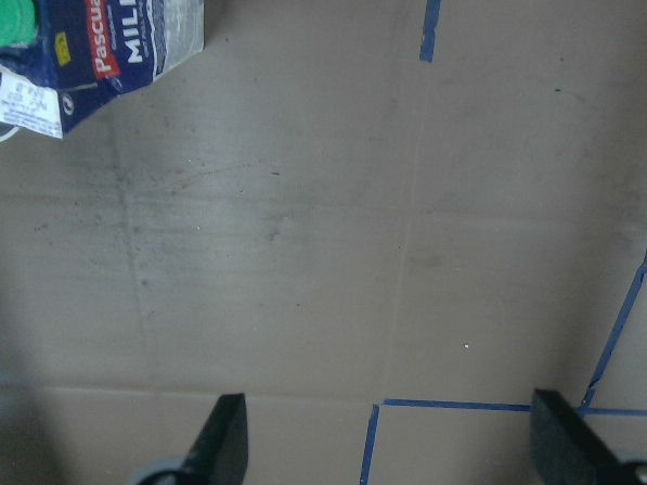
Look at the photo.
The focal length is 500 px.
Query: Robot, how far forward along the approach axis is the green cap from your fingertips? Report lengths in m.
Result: 0.047
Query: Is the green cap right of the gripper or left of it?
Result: left
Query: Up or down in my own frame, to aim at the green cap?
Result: up
